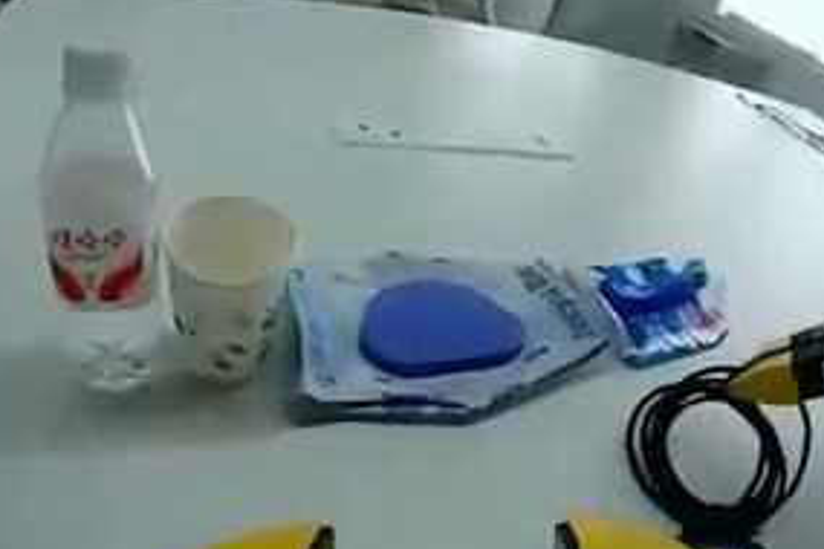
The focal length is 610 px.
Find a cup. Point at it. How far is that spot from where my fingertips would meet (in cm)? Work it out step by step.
Where the fingertips would meet: at (433, 498), depth ≈ 12.4 cm
Cup: at (232, 249), depth ≈ 29.6 cm
Ahead = object depth - fingertip depth = 29.6 - 12.4 = 17.2 cm
Right of the fingertips ≈ -10.5 cm
Down from the fingertips ≈ -5.7 cm
Total distance = √(ahead² + right² + down²) = √(17.2² + (-10.5)² + (-5.7)²) = 20.9 cm
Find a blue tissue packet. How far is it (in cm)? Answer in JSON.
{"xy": [663, 301], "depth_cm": 46.2}
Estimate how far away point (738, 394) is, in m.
0.329
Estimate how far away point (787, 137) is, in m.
1.316
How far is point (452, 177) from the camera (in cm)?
57.8
